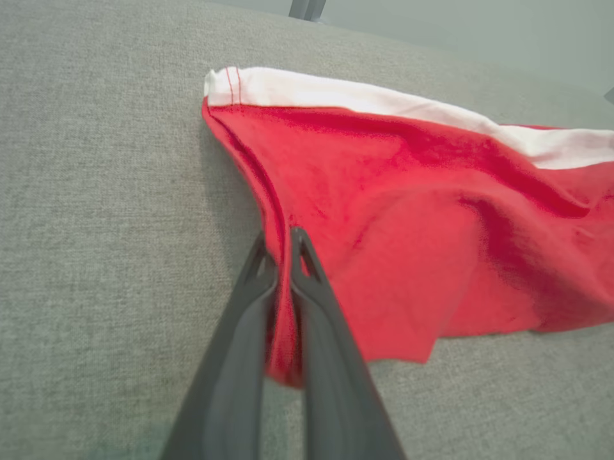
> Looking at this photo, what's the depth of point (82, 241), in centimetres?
11.1
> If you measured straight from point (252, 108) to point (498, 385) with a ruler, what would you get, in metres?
0.173
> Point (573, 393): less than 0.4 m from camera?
Yes.
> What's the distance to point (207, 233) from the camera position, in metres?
0.130
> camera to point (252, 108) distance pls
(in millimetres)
157
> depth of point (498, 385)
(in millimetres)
147
